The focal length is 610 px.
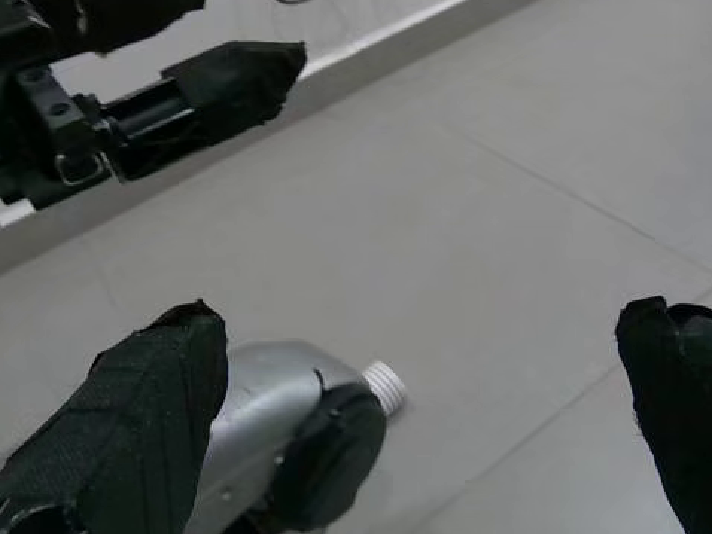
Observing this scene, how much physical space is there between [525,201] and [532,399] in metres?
0.311

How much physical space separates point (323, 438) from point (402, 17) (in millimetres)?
900

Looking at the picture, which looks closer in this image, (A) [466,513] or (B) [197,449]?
(B) [197,449]

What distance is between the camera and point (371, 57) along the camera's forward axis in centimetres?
105.1

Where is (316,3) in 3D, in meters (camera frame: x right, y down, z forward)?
(-0.062, -0.420, 0.959)

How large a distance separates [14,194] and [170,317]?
0.408 ft

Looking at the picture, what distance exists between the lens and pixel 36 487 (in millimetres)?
61

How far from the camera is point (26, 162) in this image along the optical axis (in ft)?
0.616

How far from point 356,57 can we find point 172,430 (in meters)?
1.029

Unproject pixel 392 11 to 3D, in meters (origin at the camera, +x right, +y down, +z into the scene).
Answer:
(0.064, -0.441, 1.032)

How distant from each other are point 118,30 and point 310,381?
19.7cm

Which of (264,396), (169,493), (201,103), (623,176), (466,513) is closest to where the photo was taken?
(169,493)

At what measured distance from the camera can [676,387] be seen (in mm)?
83

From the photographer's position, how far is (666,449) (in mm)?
87

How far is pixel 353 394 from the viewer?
340 mm

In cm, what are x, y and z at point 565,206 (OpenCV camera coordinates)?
(28.0, -8.1, 79.8)

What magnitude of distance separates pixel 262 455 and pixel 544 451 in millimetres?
338

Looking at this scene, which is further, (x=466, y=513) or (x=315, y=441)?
(x=466, y=513)

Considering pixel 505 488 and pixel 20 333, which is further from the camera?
pixel 20 333

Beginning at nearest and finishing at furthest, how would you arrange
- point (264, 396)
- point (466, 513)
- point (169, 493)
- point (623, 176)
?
point (169, 493) → point (264, 396) → point (466, 513) → point (623, 176)

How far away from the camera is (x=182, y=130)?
20.4cm

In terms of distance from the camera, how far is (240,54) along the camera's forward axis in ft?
0.686

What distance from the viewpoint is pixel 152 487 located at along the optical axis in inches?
2.95
